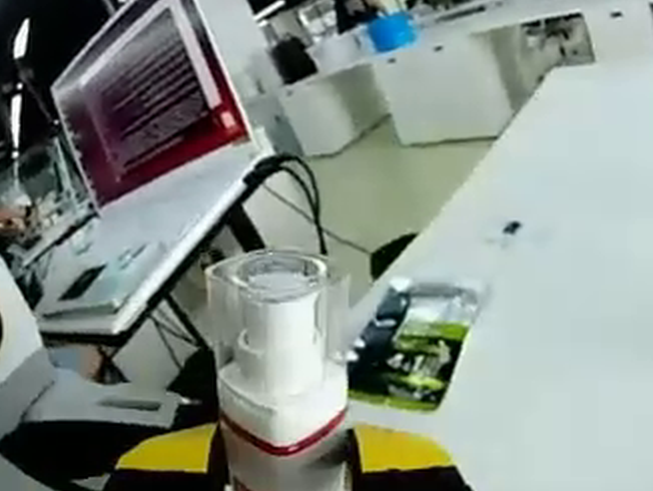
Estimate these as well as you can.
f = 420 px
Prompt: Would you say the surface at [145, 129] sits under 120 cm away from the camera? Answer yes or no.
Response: yes

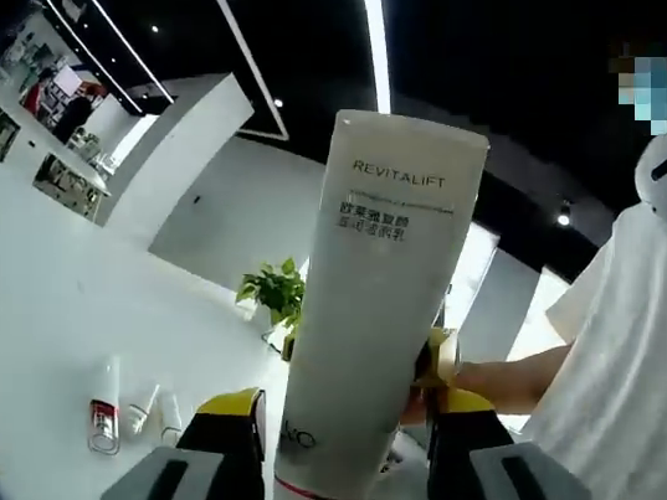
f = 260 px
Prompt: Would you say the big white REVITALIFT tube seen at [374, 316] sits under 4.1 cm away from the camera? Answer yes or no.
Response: no

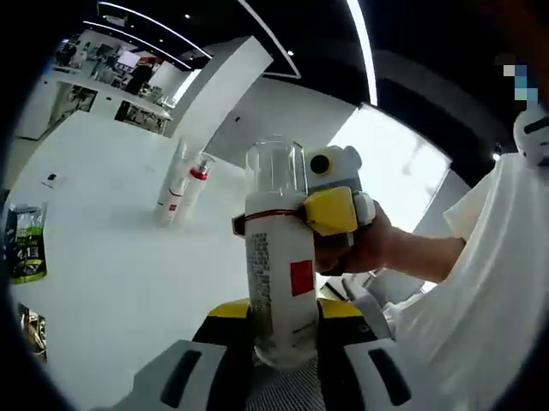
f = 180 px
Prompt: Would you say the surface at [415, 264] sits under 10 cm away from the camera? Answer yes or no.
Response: no

